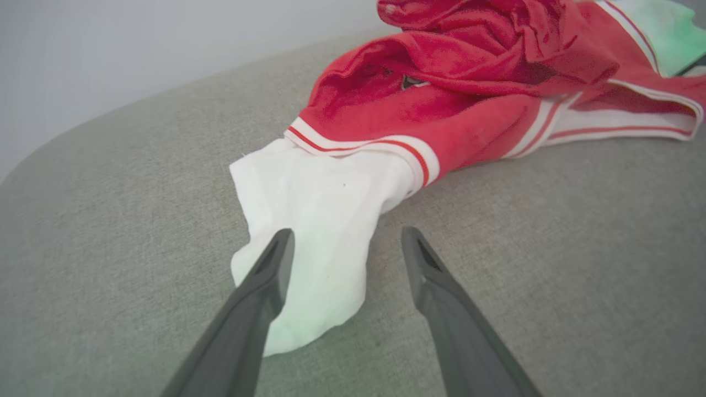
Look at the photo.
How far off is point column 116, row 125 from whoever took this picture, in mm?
Approx. 237 millimeters

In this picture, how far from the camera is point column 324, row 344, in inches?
Approx. 5.4 inches

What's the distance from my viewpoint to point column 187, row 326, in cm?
Approx. 14.7 centimeters

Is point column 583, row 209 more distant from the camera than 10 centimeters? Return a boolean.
True

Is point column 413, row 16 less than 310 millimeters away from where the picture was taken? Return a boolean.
True

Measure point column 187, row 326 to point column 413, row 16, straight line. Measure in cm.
Approx. 29.5 centimeters

